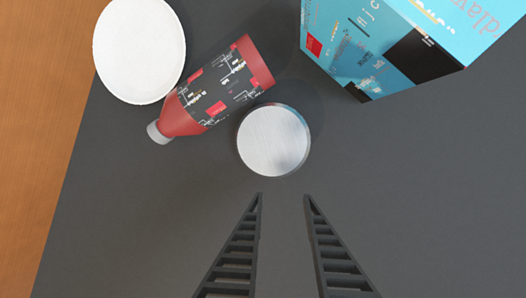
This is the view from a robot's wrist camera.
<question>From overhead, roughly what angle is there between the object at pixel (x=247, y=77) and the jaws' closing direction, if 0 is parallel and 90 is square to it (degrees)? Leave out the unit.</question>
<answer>33</answer>
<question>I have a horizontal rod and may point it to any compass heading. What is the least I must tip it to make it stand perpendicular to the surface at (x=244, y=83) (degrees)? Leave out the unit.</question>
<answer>52</answer>
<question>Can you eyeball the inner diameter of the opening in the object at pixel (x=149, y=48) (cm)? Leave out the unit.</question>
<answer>13</answer>
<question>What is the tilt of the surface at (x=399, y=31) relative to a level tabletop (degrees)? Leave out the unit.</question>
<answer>90</answer>
